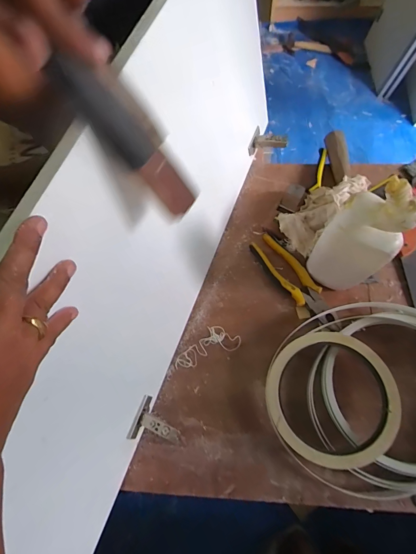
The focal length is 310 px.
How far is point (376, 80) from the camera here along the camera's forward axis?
70.24 inches

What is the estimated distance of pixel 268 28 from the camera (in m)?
1.950

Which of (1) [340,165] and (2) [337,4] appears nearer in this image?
(1) [340,165]

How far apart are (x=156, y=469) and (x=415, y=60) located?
203.0cm

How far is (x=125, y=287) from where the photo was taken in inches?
21.56

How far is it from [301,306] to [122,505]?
1.059 m

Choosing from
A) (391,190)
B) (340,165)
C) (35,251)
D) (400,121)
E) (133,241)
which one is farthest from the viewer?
(400,121)

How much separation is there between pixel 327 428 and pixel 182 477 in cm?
23.0

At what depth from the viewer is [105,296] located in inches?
21.23

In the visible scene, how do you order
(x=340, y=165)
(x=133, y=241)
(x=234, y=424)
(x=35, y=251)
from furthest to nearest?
(x=340, y=165)
(x=133, y=241)
(x=234, y=424)
(x=35, y=251)

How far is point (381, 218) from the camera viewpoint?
1.186 ft

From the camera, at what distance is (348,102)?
5.716ft

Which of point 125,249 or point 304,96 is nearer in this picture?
point 125,249

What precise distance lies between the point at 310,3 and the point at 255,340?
87.88 inches

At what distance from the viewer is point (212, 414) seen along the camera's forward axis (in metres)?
0.508

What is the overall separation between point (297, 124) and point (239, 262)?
4.748 feet

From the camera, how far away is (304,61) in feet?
6.132

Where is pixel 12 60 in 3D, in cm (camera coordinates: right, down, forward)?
(-20.1, -22.3, 32.3)

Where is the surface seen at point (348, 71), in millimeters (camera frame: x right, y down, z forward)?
(810, -1188, 1814)

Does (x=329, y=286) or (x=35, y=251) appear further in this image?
(x=329, y=286)

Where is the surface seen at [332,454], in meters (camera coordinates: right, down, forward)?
(0.176, 0.252, 0.444)

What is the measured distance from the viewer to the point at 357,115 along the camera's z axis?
5.572 ft

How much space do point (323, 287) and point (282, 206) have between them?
0.170 m
